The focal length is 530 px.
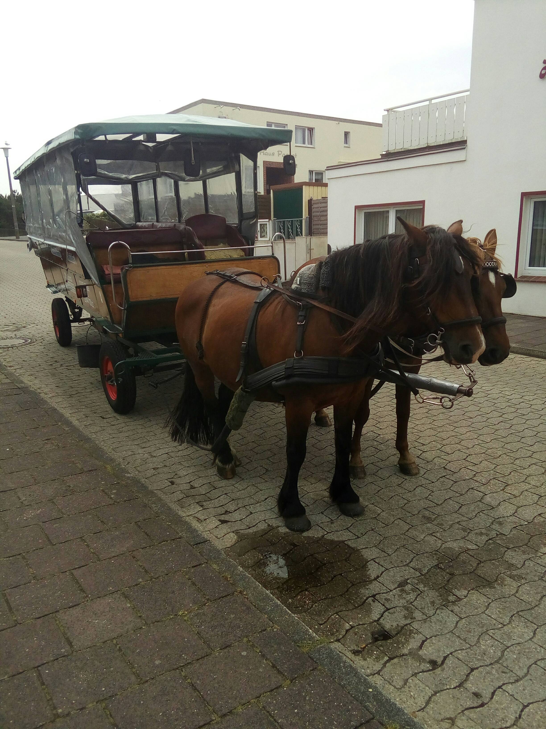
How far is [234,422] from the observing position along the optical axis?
3.58 meters

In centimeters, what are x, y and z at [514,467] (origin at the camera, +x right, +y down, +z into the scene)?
(183, 78, 398)

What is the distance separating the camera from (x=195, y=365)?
4.20 meters

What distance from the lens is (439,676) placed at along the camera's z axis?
2.17 m

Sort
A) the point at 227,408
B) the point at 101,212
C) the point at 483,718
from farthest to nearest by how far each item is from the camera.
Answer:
the point at 101,212, the point at 227,408, the point at 483,718

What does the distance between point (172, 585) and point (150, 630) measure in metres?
0.32

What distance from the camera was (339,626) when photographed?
2459 mm

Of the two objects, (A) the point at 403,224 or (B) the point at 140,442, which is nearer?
(A) the point at 403,224

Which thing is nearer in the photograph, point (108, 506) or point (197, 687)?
point (197, 687)

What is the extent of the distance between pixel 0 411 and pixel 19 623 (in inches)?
138

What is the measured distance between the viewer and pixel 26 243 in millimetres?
36750

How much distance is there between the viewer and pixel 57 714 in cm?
197

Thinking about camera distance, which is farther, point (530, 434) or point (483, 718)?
point (530, 434)

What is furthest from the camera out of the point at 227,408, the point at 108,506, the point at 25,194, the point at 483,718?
the point at 25,194

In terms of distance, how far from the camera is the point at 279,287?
3402 mm

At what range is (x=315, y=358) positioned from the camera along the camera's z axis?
2.96 metres

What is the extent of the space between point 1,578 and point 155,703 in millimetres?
1253

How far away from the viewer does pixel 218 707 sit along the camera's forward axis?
1.99 meters

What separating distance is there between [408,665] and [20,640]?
1.70 meters

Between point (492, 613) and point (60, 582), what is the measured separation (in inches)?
85.1

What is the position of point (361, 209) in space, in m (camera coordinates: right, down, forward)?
(1.96, -3.44, 11.67)

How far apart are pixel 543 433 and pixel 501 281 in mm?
2330

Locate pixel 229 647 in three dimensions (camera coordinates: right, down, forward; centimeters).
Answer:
(-19, 123, 229)
